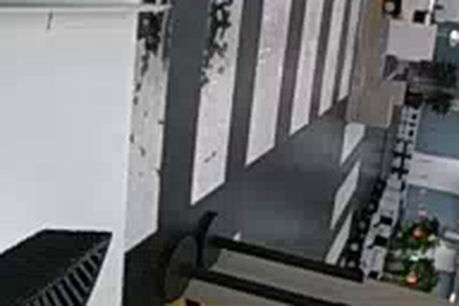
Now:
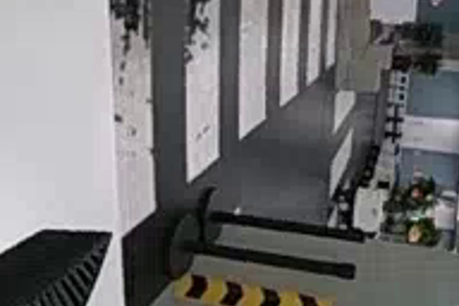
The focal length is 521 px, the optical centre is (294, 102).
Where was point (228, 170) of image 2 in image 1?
[232, 195]
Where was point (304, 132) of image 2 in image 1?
[311, 162]
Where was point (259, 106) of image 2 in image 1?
[268, 133]
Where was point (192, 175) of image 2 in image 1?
[196, 197]
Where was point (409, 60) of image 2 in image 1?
[421, 98]
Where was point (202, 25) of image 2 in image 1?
[220, 49]
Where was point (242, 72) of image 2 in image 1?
[255, 99]
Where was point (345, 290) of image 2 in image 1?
out of view
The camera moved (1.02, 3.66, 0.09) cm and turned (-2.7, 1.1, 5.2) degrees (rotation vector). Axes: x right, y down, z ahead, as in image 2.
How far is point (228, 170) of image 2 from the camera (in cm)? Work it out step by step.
Same point in image 1: (232, 195)
Lens distortion: small
Without the rotation = (232, 195) rotated by (2.7, -1.1, -5.2) degrees = (230, 176)
Shift in y = 176 - 170 = 6 px, too small to triangulate
Depth ~ 318.7 cm
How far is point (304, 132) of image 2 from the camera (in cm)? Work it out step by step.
Same point in image 1: (311, 162)
Lens distortion: small
Without the rotation = (311, 162) rotated by (2.7, -1.1, -5.2) degrees = (305, 136)
Shift in y = 136 - 132 = 4 px, too small to triangulate
Depth ~ 519.8 cm
